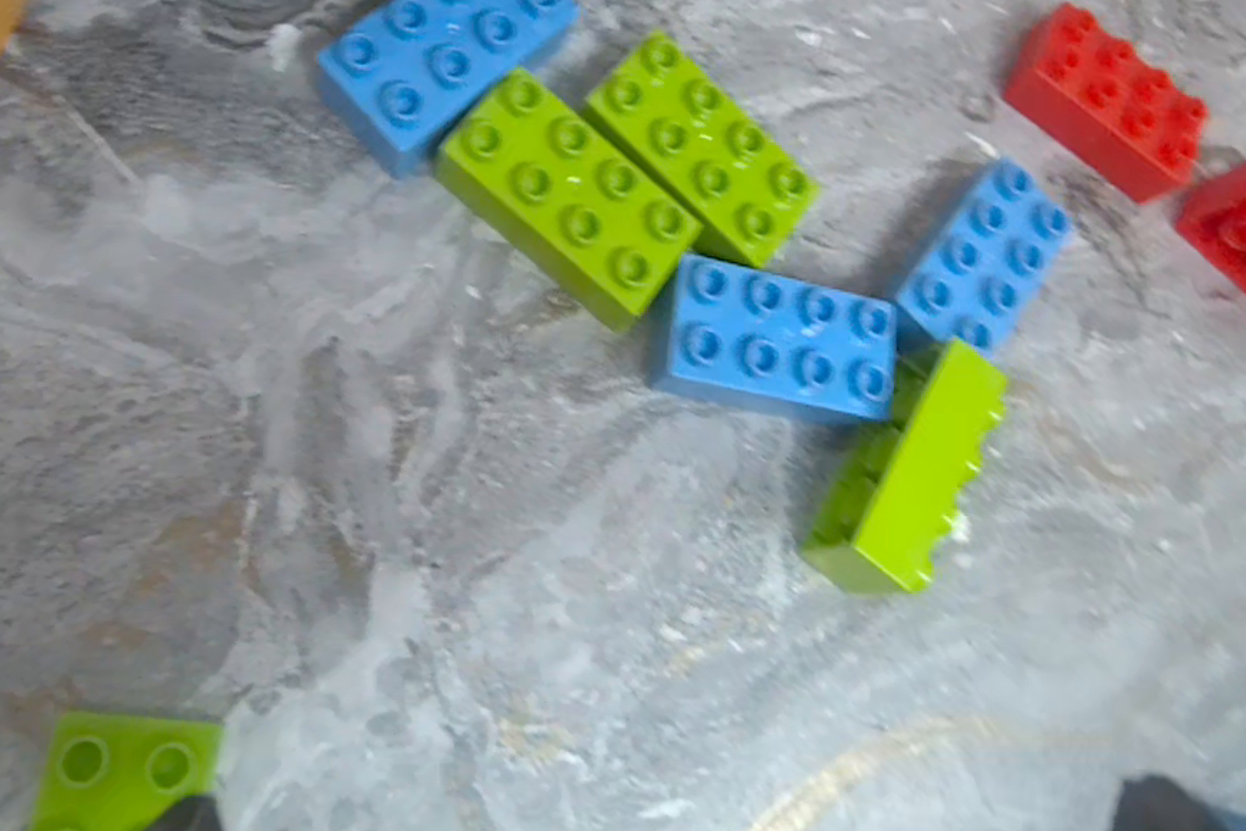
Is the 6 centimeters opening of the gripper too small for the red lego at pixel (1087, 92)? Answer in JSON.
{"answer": false}
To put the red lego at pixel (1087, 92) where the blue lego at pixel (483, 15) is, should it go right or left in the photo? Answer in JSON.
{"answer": "left"}
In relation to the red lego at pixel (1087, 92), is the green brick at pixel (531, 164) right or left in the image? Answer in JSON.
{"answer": "left"}
